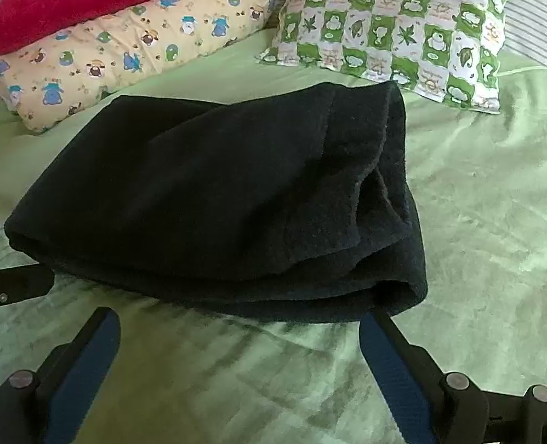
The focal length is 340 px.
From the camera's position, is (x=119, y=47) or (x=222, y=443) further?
(x=119, y=47)

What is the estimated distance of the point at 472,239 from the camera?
201 millimetres

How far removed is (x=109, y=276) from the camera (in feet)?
0.55

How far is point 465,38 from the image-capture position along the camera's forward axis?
0.30 m

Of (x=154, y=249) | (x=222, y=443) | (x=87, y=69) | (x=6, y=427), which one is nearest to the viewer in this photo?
(x=6, y=427)

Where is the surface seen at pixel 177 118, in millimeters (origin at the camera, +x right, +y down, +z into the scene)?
(-65, -71, 216)

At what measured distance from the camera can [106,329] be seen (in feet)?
0.31

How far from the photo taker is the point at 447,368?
0.14m

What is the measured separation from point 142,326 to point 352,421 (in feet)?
0.39

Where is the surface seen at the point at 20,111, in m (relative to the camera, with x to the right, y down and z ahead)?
(-0.349, -0.155, 0.354)

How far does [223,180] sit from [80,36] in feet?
1.46

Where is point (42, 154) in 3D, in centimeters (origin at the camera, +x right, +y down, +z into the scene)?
(-27.5, -8.1, 32.9)

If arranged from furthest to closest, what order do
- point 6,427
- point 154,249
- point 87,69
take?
point 87,69 > point 154,249 > point 6,427

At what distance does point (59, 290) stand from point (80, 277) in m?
0.02

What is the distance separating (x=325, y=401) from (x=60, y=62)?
0.51 metres

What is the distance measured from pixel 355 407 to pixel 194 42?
1.808ft

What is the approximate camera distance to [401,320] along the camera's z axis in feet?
0.54

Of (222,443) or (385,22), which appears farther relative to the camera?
(385,22)

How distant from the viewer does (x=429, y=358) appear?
84 millimetres

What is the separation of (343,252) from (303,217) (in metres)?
0.02

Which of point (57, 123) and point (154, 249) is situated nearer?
point (154, 249)

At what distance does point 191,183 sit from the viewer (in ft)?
0.53

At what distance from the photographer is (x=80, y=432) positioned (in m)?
0.12
